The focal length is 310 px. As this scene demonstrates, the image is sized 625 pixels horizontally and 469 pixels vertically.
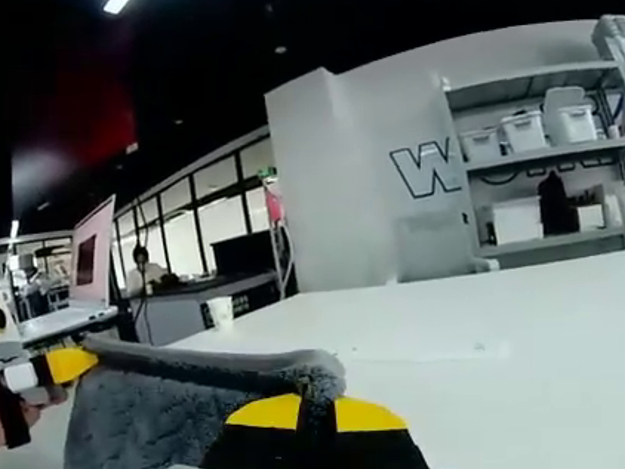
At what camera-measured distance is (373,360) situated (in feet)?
1.06

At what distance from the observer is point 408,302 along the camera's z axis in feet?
1.65

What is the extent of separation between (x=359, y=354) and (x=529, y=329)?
0.682 ft

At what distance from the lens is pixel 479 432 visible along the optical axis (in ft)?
0.53

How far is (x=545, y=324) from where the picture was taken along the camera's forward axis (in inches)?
10.96

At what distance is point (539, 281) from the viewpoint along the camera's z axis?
420mm

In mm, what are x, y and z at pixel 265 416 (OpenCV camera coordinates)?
(-15, 58, 88)

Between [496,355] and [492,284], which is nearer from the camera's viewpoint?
[496,355]

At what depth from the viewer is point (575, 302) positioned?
0.989 feet

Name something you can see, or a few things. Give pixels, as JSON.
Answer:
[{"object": "monitor", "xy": [92, 265]}, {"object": "towel", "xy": [168, 423]}]

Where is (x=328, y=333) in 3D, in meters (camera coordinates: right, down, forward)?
(0.023, 0.143, 0.438)

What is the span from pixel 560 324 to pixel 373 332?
248 millimetres

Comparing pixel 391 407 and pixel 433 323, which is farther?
pixel 433 323

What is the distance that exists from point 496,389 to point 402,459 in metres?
0.20

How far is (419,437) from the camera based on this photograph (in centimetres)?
17.9

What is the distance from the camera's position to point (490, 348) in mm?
275

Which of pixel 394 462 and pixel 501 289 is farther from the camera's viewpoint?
pixel 501 289

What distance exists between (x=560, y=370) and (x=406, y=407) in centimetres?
14.5
